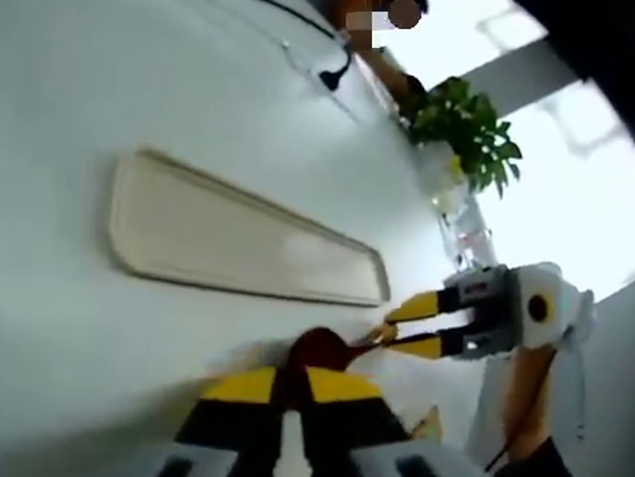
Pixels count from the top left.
which one is more distant pixel (x=207, y=127) or pixel (x=425, y=146)
Reply in plain English.
Answer: As for pixel (x=207, y=127) and pixel (x=425, y=146), the farther away is pixel (x=425, y=146).
So how far away from us is pixel (x=70, y=287) in this picture, in cm? Reply in plain English.
Answer: The camera is separated from pixel (x=70, y=287) by 8.9 cm.
Length of the straight line joining pixel (x=221, y=268) and pixel (x=70, y=287), in cm? Reply in plain English.
Answer: The direct distance between pixel (x=221, y=268) and pixel (x=70, y=287) works out to 8.4 cm.
